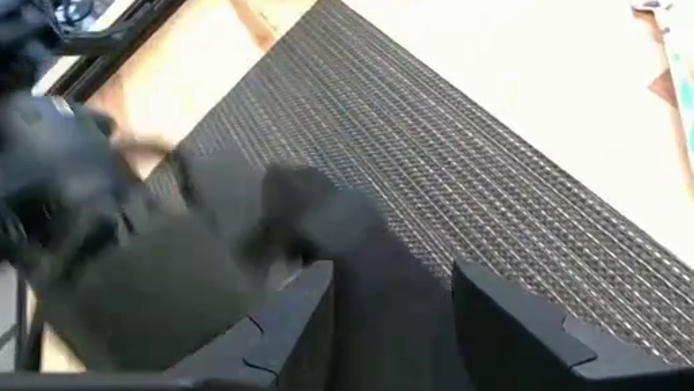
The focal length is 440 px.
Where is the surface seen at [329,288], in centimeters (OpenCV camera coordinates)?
(-0.4, 1.9, 9.1)

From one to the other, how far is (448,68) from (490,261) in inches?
6.07

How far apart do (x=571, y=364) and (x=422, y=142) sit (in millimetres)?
265

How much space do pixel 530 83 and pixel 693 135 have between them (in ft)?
0.323

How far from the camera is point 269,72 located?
44.6 centimetres

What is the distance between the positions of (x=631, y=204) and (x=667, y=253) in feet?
0.101

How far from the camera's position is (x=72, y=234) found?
0.155 m

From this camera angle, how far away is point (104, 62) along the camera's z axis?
62.9 centimetres

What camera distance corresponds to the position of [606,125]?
253 millimetres

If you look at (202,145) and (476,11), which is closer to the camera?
(476,11)

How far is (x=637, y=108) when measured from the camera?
0.247 metres

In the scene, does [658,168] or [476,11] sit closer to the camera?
[658,168]

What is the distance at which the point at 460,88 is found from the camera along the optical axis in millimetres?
318

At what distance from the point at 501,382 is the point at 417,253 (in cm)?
20.4

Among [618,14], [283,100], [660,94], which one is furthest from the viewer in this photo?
[283,100]

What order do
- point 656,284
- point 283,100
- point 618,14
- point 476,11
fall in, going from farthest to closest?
point 283,100
point 476,11
point 618,14
point 656,284

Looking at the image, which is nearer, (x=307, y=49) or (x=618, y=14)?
(x=618, y=14)

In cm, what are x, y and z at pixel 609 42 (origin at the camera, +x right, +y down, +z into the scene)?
(16.5, -9.6, 27.3)

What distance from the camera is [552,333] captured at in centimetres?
6.7

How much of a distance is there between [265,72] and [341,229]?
309 mm

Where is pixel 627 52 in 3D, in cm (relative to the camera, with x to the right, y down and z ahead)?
(17.2, -8.8, 26.4)

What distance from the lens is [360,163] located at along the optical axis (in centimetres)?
33.7

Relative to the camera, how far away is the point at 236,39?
19.88 inches
